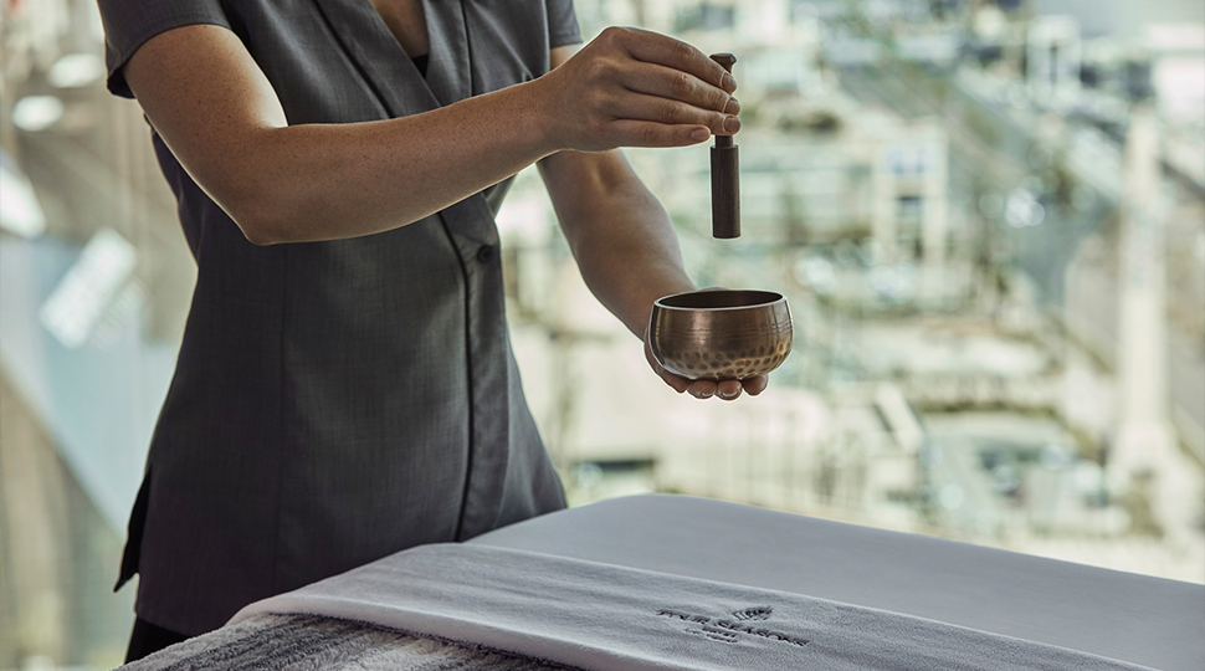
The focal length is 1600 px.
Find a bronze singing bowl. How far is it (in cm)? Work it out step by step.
Position in the image: (721, 333)
Edge pixels: (649, 336), (793, 332)
Size in the image = sqrt((793 - 649)^2 + (336 - 332)^2) = 144 px
True size ≈ 11.0 cm
Distance = focal length * true size / size in the image = 1600 * 11.0 / 144 = 122.2 cm
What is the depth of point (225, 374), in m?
1.43
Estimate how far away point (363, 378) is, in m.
1.42
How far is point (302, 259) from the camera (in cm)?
139.1
